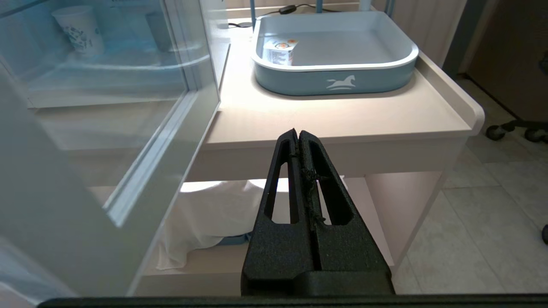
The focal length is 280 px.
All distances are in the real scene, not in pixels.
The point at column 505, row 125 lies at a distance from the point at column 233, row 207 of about 71 inches.
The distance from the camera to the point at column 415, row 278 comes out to 45 inches.
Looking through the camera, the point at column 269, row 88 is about 22 inches away.
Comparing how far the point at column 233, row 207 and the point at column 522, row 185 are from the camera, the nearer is the point at column 233, row 207.
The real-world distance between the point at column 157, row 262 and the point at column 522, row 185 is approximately 71 inches.
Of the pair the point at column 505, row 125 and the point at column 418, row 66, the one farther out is the point at column 505, row 125.
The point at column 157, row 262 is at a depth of 32 inches.
